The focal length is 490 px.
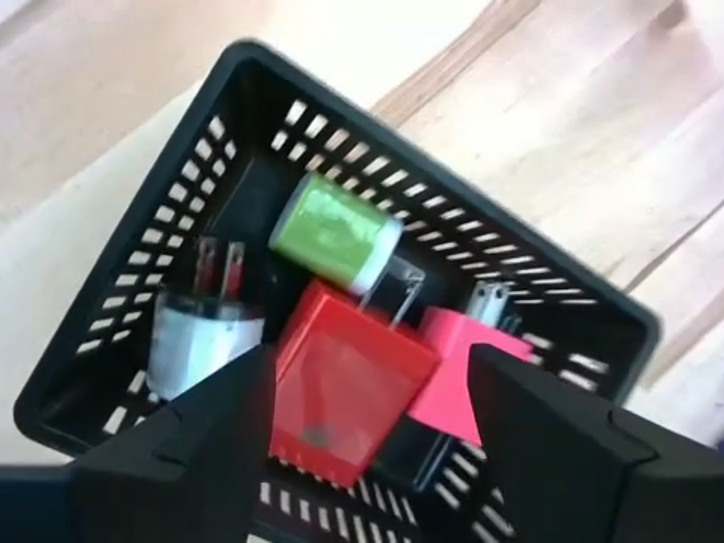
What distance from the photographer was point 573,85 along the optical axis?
0.677 ft

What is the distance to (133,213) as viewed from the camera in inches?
4.54

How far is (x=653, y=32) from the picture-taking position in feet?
0.703

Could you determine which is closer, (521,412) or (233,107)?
(521,412)

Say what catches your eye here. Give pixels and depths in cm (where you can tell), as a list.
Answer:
- tray (141, 347)
- red block (343, 383): 15.4 cm

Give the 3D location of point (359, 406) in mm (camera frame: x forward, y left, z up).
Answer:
(157, 1, -43)

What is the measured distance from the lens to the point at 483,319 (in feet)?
0.601

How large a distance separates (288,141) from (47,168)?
81 mm

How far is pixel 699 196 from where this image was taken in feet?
0.747

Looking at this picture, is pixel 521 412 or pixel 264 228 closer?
pixel 521 412

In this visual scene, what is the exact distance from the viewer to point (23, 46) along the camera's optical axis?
0.151 m

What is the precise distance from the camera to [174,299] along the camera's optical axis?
0.144m

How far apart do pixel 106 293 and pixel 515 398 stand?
9.7 cm

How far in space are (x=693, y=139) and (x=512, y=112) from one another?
9.0 centimetres

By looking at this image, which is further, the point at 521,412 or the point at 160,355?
the point at 160,355

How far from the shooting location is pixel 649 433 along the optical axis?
68 millimetres

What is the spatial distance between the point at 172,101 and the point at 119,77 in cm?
1.8

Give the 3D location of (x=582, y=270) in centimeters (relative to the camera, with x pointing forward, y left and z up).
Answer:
(15.1, -6.6, 0.0)
